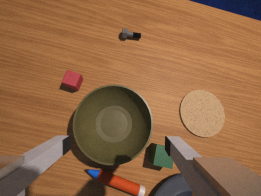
1. How far is the bowl at [112, 125] located from the coaster at [201, 113]? Roughly is fine.
186 mm
2. What is the Euclidean distance between the surface at [101, 148] and the block at [159, 156]? Roughly is fine.
100 mm
3. How far does the marker at [117, 182] lie from the point of view of this shot? Roughly is fine.
230 mm
4. Give me the range from the camera to the bolt at [130, 34]. Roughly is fine.
301 mm
